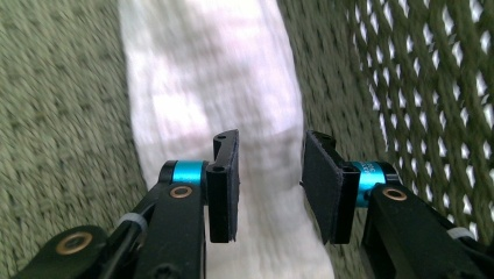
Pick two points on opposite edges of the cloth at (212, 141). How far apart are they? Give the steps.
Physical size ≈ 8.8 cm
Edge pixels: (139, 154), (302, 125)
Size in the image = √((302 - 139)² + (154 - 125)²) = 166 px
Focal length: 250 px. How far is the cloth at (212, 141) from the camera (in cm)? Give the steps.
Distance = focal length × physical size / size in the image = 250 × 8.8 / 166 = 13.3 cm
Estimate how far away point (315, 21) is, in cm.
14.7
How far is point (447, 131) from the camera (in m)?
0.109
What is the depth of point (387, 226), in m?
0.061
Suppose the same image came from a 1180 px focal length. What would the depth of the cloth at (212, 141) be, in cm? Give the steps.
Distance = focal length × physical size / size in the image = 1180 × 8.8 / 166 = 62.6 cm
